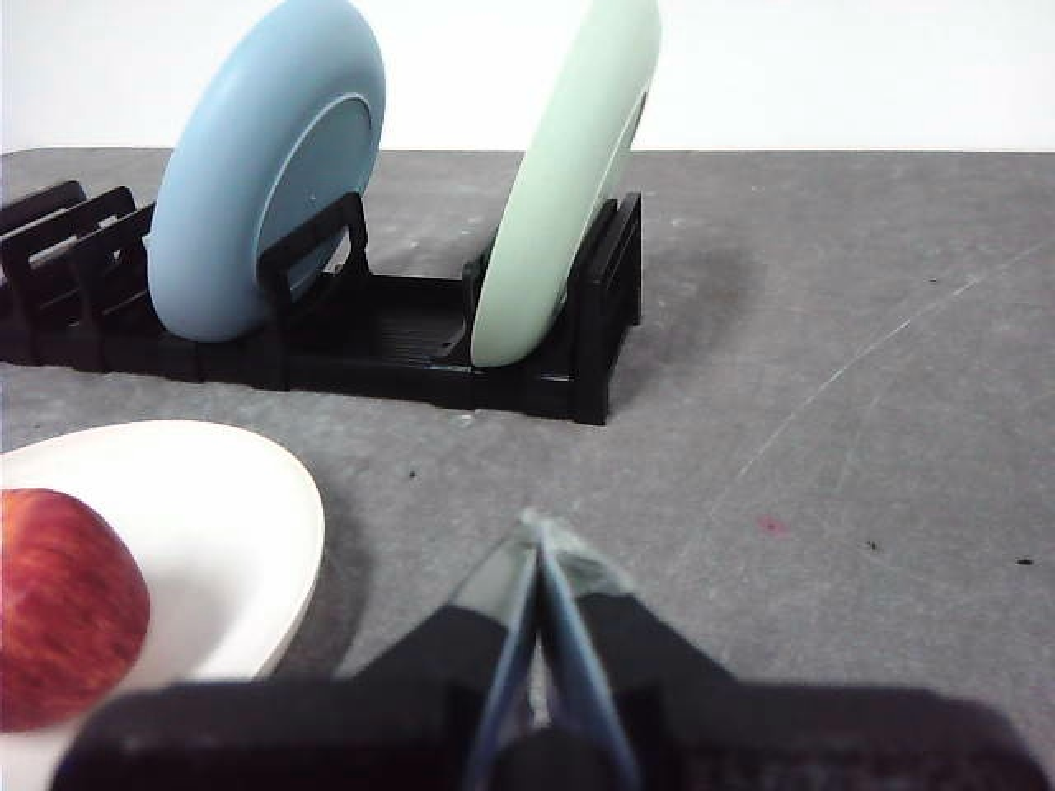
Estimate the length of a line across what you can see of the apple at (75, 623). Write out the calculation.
Actual size ≈ 6.6 cm
Opposite edges: (75, 498), (75, 716)
Apparent size = 716 − 498 = 218 px
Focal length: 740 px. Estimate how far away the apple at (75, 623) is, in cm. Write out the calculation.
Depth = focal length × actual size ÷ apparent size = 740 × 6.6 ÷ 218 = 22.4 cm
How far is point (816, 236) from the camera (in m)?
0.540
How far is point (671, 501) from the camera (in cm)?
31.6
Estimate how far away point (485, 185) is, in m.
0.696
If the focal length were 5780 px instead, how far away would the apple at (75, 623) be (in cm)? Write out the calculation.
Depth = focal length × actual size ÷ apparent size = 5780 × 6.6 ÷ 218 = 175.0 cm
